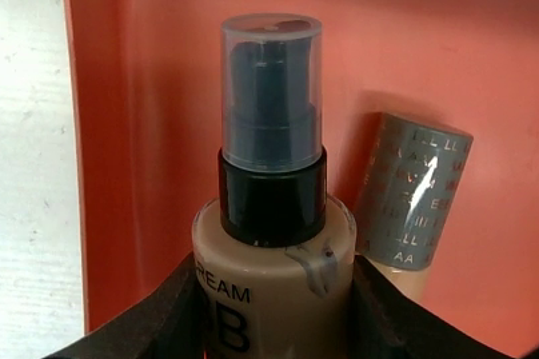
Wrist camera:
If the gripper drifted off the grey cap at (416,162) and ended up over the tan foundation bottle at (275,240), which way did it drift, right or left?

Left

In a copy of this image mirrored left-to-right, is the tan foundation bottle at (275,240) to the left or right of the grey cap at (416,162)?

Right

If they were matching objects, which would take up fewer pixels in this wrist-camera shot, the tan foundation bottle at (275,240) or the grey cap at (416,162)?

The grey cap

